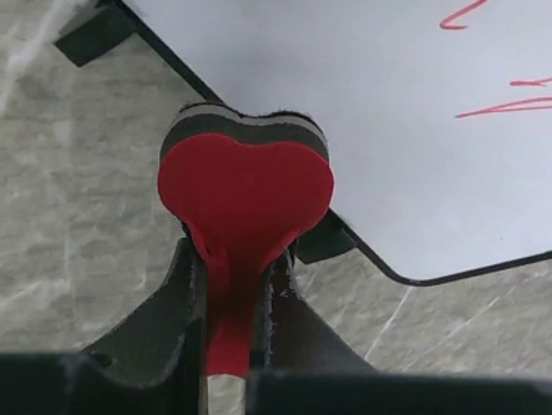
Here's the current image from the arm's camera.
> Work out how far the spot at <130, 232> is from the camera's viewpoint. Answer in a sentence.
Looking through the camera, the spot at <130, 232> is about 27 cm away.
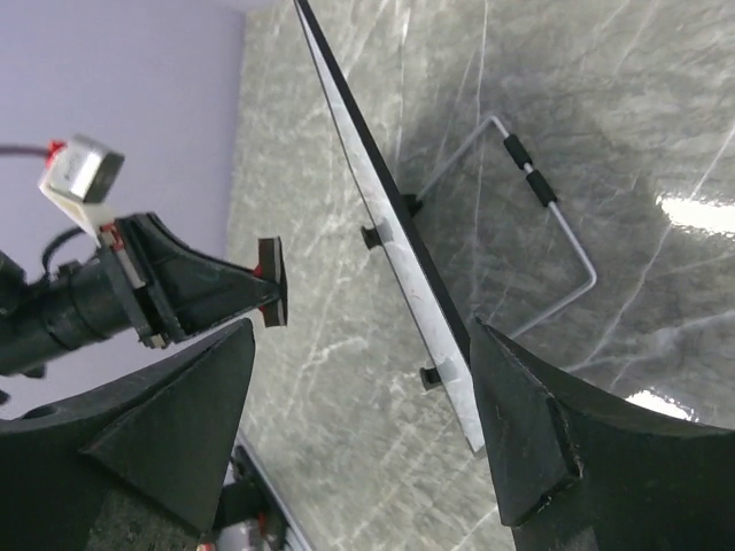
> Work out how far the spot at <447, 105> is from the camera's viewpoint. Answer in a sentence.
Looking through the camera, the spot at <447, 105> is about 39 cm away.
